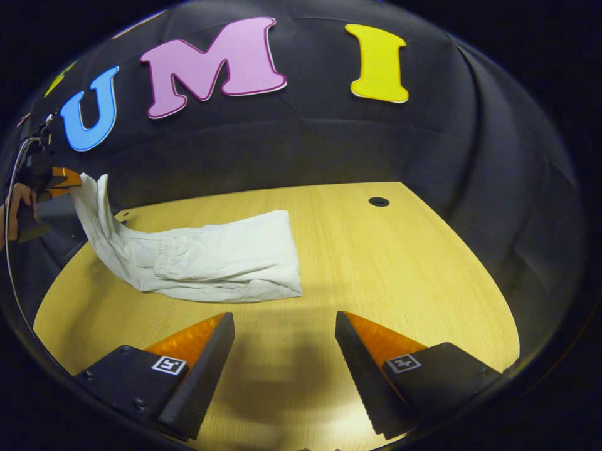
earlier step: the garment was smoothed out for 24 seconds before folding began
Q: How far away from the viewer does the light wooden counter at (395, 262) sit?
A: 340 mm.
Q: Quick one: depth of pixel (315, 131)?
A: 487 mm.
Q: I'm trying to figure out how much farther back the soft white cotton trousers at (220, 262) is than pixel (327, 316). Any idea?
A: 40 mm.
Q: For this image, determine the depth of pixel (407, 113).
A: 450 mm.
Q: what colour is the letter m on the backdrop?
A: pinkish purple
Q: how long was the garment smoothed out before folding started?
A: it was smoothed out for 24 seconds.
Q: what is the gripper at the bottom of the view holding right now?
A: nothing, its jaws are open and empty
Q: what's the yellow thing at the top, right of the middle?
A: it's a big letter i stuck on the black backdrop.
